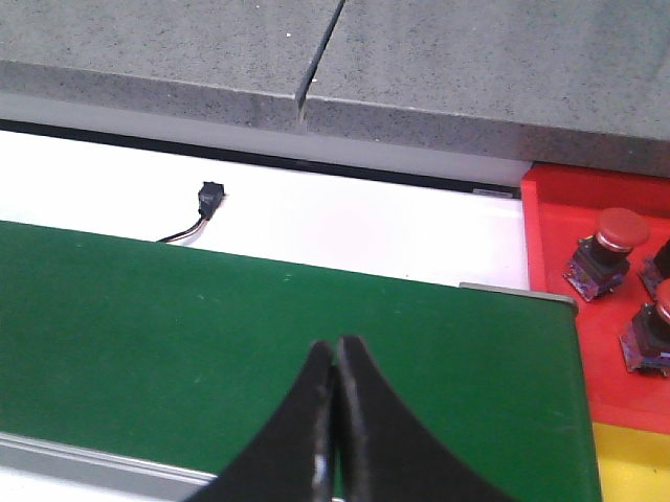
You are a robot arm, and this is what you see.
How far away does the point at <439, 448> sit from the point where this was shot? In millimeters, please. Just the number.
72
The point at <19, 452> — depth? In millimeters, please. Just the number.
301
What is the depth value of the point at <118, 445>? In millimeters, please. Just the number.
282
